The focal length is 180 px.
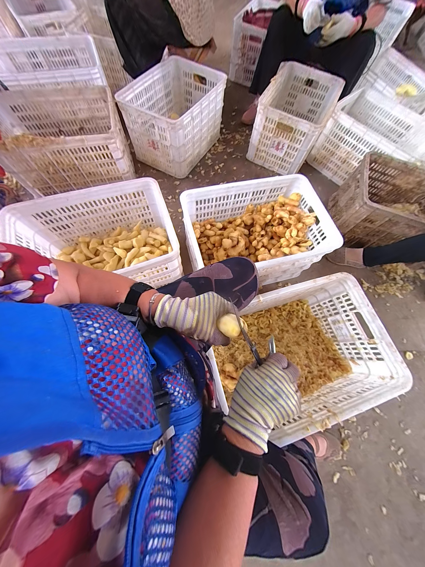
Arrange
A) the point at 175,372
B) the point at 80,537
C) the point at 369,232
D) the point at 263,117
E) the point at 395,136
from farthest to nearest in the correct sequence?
the point at 395,136 > the point at 263,117 > the point at 369,232 > the point at 175,372 > the point at 80,537

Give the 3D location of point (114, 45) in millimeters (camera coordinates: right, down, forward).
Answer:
(-528, -1279, 971)

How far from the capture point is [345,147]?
1006 mm

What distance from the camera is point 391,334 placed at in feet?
2.674

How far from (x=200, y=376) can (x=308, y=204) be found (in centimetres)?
77.6

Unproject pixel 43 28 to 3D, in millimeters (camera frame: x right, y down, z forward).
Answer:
(-897, -1352, 956)

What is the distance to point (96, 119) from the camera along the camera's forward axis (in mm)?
967

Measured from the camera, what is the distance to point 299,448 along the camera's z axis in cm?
48.1

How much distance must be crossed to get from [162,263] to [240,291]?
0.299 meters

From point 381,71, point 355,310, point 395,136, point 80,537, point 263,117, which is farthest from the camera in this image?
point 381,71

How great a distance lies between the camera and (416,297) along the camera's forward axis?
876 millimetres

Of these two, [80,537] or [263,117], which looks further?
[263,117]

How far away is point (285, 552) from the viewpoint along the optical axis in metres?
0.283

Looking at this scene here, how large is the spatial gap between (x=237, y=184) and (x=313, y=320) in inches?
25.47

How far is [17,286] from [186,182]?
1050 millimetres

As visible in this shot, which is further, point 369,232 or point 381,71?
point 381,71

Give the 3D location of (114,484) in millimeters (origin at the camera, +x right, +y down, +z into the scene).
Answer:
(-75, 154, 138)

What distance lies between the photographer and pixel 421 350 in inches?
31.06

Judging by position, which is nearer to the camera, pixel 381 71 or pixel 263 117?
pixel 263 117

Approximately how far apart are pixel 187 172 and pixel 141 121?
0.998 ft

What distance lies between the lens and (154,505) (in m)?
0.149

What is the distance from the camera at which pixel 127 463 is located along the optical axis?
0.503 ft

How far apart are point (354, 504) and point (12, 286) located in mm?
1087
